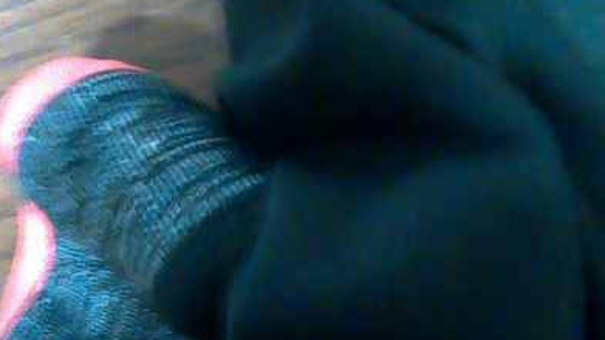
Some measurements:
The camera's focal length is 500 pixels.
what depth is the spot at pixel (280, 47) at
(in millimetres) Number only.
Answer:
99
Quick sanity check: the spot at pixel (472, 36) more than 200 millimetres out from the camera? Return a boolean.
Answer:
false
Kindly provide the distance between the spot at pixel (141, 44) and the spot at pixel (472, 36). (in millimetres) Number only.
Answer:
71
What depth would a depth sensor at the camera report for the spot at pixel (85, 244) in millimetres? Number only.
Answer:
96
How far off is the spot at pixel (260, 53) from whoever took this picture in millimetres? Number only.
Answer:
102
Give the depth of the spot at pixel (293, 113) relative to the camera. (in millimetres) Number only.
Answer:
98
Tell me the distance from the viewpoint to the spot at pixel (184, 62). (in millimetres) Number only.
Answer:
113
